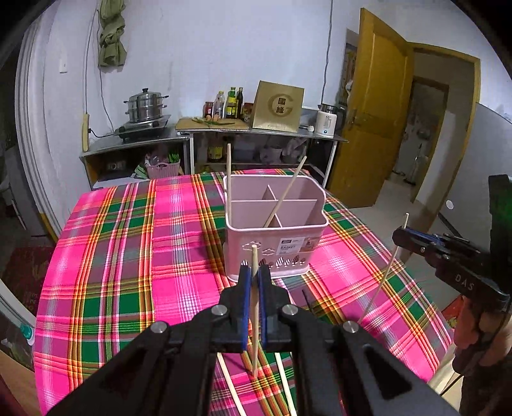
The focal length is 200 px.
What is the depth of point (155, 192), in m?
0.484
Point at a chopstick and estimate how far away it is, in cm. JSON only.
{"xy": [278, 205], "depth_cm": 28.1}
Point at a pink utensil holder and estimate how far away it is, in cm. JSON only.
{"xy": [287, 244], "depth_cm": 27.5}
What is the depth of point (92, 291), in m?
0.233
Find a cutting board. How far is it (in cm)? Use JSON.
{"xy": [187, 124], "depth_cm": 103.3}
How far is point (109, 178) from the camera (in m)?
1.041
